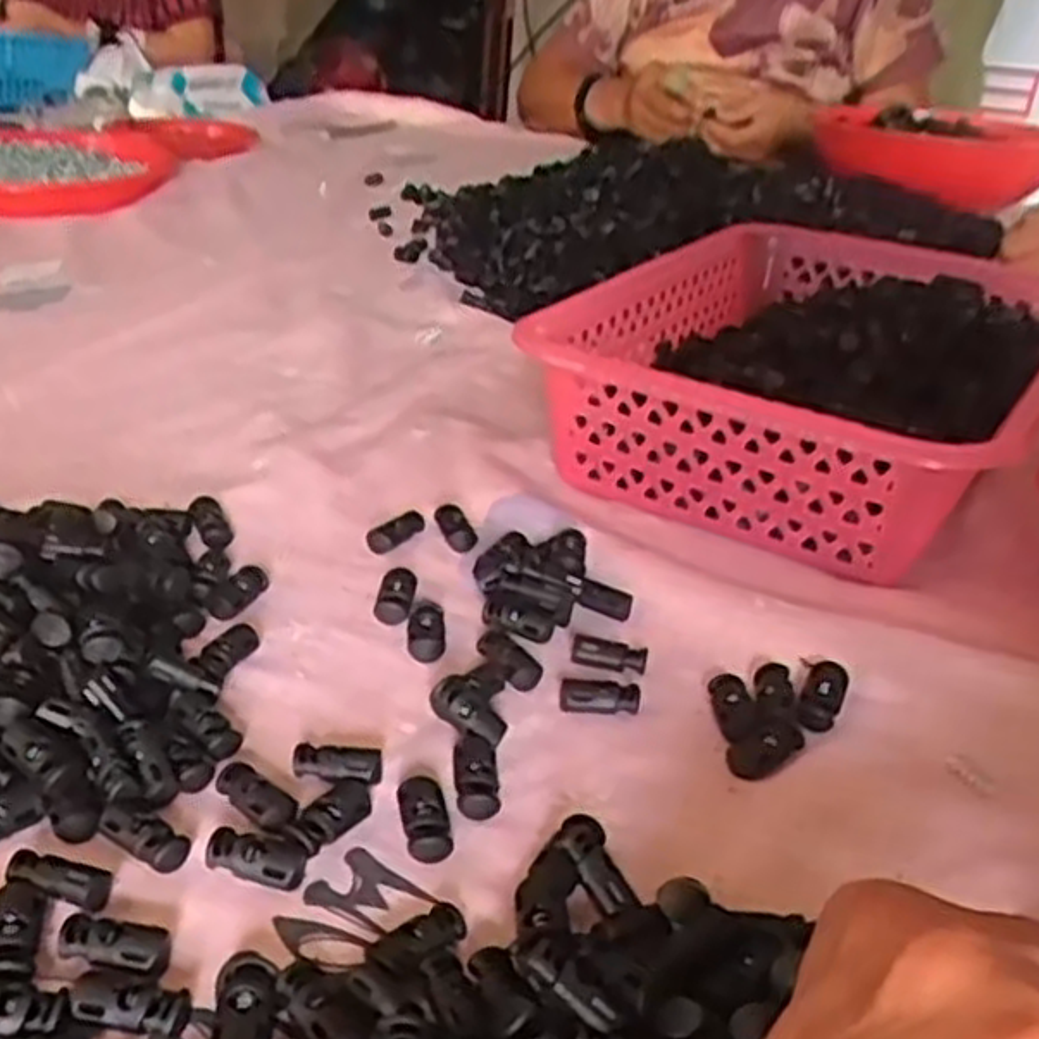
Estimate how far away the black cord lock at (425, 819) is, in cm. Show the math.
Opposite edges: (416, 774), (437, 863)
Physical span ≈ 2.7 cm
Span in pixels = √((437 − 416)² + (863 − 774)²) = 91 px
Focal length ≈ 1100 px
Distance from the camera = focal length × physical span / span in pixels = 1100 × 2.7 / 91 = 32.6 cm
